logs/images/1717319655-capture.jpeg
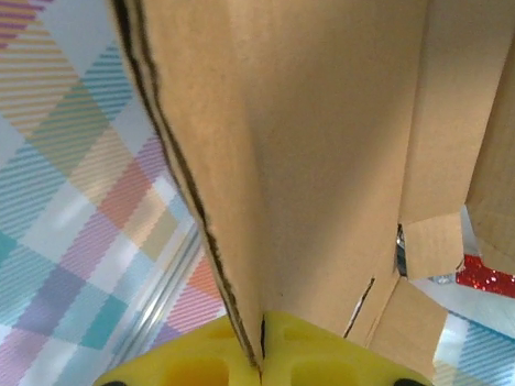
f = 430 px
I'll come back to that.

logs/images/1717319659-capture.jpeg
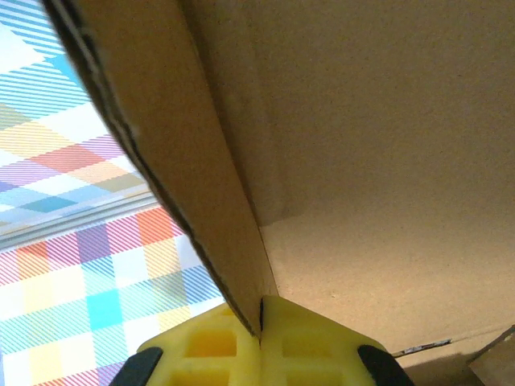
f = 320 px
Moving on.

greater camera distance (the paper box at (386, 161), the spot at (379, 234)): spot at (379, 234)
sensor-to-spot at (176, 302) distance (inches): 30.7
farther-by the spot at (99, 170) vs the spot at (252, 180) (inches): 20.2
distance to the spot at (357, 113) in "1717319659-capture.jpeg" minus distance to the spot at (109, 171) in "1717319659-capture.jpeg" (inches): -21.2
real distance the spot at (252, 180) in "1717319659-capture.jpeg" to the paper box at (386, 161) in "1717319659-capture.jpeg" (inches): 1.8
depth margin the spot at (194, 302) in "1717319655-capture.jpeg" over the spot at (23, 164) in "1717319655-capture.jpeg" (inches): 17.3
